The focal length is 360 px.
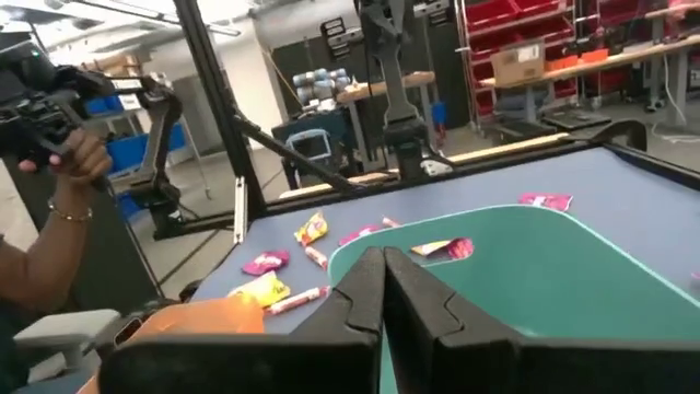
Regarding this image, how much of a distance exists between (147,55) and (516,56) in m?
4.505

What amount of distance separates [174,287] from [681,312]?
9.566ft

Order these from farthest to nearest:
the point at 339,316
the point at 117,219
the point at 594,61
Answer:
1. the point at 594,61
2. the point at 117,219
3. the point at 339,316

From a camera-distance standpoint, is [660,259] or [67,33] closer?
[660,259]

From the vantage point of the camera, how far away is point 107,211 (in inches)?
86.68

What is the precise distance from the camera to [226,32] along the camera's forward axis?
463.7cm

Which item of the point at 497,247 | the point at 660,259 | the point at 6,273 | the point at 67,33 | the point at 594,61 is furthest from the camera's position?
the point at 67,33

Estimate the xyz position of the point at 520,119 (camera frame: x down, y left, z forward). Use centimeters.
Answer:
(-73.1, -154.2, 327.8)

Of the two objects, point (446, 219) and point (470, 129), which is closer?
point (446, 219)

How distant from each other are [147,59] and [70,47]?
0.859 m

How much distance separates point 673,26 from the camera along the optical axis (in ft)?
9.159

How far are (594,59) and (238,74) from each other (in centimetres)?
410.3

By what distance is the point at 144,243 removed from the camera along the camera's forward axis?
12.052 ft

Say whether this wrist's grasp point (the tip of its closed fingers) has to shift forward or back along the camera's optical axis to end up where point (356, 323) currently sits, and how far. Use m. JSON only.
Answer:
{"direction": "back", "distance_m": 0.048}

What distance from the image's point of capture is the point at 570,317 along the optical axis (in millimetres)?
262

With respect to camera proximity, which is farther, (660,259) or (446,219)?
(660,259)

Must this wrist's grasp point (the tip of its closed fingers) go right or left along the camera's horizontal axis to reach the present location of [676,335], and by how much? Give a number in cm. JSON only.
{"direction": "right", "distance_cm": 14.5}

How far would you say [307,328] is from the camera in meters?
0.058

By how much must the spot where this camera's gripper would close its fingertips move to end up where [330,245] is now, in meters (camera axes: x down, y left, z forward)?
(0.059, 0.049, 0.478)

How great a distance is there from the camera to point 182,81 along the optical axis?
4.739 metres

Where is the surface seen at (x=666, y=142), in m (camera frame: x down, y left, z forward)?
(-0.434, -2.436, 2.733)

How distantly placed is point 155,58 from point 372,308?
5608 mm

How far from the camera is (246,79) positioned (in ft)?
15.974

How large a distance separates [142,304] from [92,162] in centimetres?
232.1

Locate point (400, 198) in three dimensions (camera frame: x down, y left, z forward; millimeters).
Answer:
(0, -92, 700)

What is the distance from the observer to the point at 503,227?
294 mm

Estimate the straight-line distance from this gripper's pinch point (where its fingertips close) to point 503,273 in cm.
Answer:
22.9
